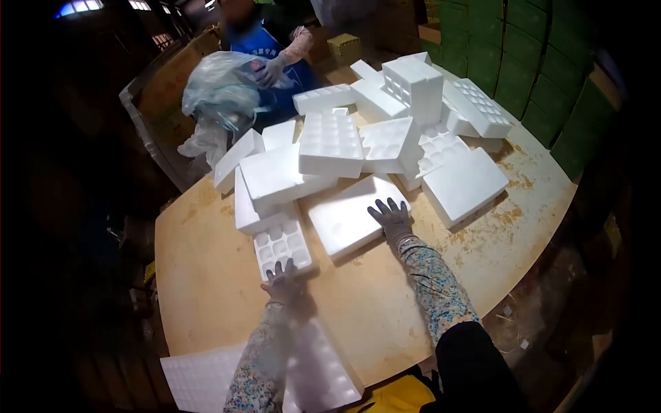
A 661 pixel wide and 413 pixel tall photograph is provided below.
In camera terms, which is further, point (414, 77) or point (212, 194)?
point (212, 194)

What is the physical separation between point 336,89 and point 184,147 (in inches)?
34.72

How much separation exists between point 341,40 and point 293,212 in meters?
2.262

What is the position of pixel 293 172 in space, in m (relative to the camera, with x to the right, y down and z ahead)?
(-0.094, -0.086, 0.640)

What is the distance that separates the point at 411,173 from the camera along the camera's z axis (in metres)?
0.652

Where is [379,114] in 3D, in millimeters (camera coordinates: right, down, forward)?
(219, -335, 761)

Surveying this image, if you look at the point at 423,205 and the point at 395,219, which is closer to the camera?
the point at 395,219

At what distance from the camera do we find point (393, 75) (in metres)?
0.627

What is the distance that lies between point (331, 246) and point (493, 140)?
81.5 cm

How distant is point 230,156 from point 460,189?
0.972 meters

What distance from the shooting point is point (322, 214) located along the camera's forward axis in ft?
2.260

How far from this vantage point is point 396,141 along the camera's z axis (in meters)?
0.593

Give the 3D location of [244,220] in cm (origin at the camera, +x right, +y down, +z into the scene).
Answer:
(-26.9, 6.7, 68.0)

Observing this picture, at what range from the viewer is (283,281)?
19.77 inches

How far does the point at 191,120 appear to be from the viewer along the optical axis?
3.829 ft

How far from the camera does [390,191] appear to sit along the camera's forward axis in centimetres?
64.7

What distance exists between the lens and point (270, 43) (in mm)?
802

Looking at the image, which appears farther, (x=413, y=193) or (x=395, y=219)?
(x=413, y=193)

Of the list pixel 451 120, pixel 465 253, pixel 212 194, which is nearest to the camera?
pixel 465 253

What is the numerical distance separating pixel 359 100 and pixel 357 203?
470 mm

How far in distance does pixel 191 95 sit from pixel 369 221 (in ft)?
3.445

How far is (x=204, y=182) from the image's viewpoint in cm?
108.6

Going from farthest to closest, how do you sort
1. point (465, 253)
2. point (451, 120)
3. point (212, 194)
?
point (212, 194) → point (451, 120) → point (465, 253)
